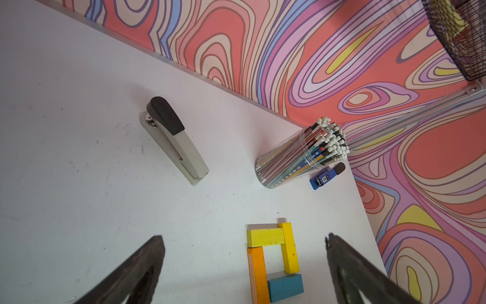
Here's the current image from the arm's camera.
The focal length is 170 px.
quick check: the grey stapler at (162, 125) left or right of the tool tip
Left.

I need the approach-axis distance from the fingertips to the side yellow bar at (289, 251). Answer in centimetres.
16.7 centimetres.

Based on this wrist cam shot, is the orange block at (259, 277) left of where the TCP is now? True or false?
False.

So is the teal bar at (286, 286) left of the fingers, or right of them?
Right.

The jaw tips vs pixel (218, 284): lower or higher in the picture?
Higher.

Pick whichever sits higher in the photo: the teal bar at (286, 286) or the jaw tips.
The jaw tips.

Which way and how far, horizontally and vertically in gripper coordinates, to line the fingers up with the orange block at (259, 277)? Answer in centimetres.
Right 2.6 centimetres, down 23.6 centimetres.

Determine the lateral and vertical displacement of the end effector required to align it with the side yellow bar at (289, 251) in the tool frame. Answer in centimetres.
Right 9.5 centimetres, down 25.4 centimetres.

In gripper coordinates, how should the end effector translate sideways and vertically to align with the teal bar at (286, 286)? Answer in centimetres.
Right 7.9 centimetres, down 27.1 centimetres.

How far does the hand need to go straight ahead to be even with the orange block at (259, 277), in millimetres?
111 millimetres.

